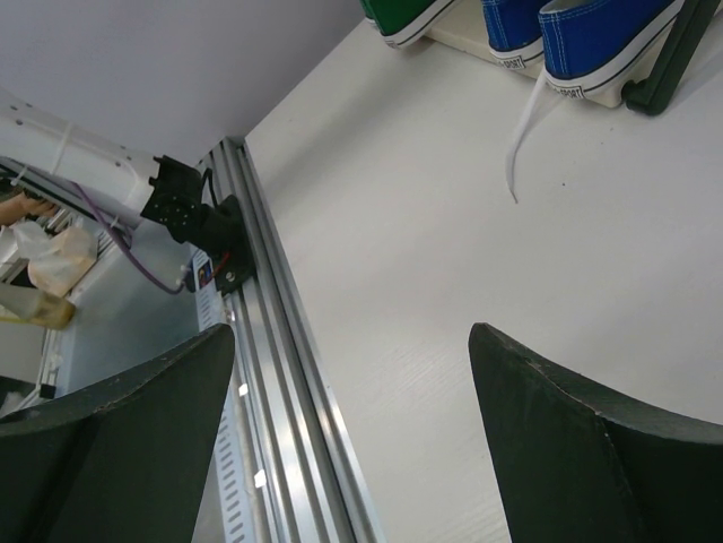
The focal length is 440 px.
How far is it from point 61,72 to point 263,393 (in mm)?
641

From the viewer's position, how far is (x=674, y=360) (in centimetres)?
28.8

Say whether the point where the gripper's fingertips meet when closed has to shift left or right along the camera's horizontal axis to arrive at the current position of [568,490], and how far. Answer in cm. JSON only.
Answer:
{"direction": "right", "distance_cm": 4.2}

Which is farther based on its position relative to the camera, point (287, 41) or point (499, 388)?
point (287, 41)

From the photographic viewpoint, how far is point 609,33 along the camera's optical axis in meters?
0.347

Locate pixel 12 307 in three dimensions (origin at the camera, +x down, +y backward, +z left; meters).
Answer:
(0.061, -0.842, 0.670)

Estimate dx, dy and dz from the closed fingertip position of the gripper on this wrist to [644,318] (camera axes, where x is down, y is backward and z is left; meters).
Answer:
(0.010, -0.160, -0.203)

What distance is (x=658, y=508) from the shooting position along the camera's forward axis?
0.193 ft

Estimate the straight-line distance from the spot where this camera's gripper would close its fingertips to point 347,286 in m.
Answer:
0.348

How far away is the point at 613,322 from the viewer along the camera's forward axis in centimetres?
31.9

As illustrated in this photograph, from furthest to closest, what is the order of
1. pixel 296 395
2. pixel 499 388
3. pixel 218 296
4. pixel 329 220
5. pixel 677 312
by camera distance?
pixel 218 296, pixel 329 220, pixel 296 395, pixel 677 312, pixel 499 388

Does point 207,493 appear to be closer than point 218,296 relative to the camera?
Yes

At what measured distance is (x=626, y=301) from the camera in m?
0.321

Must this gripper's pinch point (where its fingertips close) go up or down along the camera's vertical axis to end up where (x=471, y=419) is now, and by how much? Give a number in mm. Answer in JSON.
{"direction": "down", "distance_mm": 94}

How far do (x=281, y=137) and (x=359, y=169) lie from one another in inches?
9.20

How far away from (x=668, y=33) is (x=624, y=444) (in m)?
0.433

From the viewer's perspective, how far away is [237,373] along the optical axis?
1.771ft

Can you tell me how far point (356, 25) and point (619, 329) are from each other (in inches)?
28.60

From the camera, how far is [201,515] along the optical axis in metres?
0.471

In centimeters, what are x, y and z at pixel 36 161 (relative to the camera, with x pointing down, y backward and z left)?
(-12.7, -48.6, 36.1)

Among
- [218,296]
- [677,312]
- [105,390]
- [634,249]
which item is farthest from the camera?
[218,296]

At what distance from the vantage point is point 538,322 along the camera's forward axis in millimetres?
353

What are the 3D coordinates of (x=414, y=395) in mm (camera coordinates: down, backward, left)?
(105, -388, -46)

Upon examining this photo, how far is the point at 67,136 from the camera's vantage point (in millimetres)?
496

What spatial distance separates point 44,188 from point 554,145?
35.31 inches

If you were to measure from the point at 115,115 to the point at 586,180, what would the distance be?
0.783 metres

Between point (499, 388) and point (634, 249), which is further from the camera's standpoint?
point (634, 249)
